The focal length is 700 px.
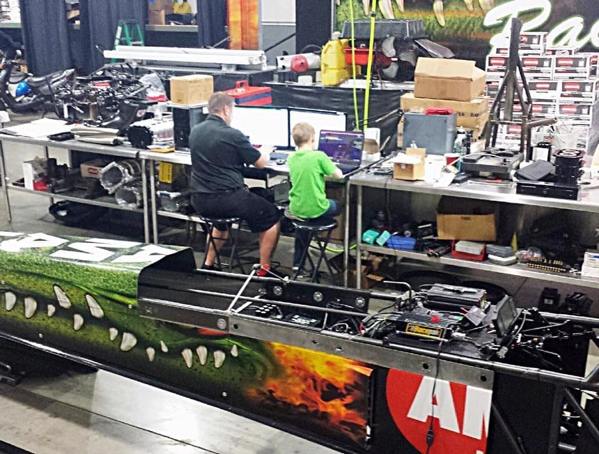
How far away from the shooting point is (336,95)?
6.10 metres

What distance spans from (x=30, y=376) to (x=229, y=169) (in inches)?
67.6

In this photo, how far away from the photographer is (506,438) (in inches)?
78.9

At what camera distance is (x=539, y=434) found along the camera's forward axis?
6.52ft

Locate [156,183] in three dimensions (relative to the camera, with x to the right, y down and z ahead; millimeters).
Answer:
(-1058, -326, 5188)

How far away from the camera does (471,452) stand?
6.76ft

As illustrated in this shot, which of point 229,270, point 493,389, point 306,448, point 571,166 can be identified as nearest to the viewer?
point 493,389

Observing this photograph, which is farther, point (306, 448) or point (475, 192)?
point (475, 192)

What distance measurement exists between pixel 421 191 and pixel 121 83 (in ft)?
10.5

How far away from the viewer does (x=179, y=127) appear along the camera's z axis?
16.5 ft

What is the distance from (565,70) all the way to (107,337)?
4.31 m

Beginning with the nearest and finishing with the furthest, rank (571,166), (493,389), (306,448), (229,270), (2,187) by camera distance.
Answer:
(493,389)
(306,448)
(571,166)
(229,270)
(2,187)

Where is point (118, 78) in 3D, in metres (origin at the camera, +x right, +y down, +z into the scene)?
(-1.60, -1.31, 6.16)

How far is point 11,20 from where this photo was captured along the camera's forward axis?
42.1ft

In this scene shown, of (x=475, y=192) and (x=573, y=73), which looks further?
(x=573, y=73)

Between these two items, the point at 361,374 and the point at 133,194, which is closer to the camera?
the point at 361,374

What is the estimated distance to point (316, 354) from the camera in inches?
89.0

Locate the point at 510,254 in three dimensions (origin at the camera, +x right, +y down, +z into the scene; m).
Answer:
(1.21, 0.16, 4.00)

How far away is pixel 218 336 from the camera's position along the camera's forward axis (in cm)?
248

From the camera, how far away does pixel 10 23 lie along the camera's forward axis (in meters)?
12.7

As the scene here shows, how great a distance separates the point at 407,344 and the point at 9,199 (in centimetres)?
572

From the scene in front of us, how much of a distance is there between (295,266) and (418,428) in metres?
2.51

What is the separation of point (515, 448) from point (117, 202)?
4.04 m
